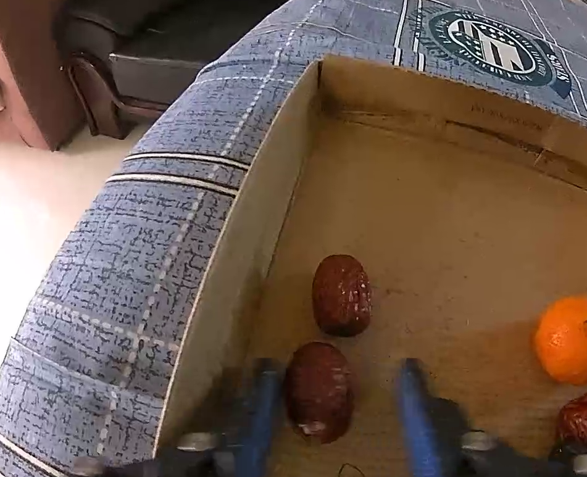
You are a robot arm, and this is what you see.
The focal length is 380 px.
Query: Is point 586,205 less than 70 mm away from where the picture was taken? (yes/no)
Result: No.
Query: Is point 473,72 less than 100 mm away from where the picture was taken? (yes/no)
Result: No.
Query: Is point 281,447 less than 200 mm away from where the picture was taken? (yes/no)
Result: Yes.
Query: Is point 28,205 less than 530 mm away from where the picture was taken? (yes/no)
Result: No.
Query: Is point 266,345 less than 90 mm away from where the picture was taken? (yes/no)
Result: No.
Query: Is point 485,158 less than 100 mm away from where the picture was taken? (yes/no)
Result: No.
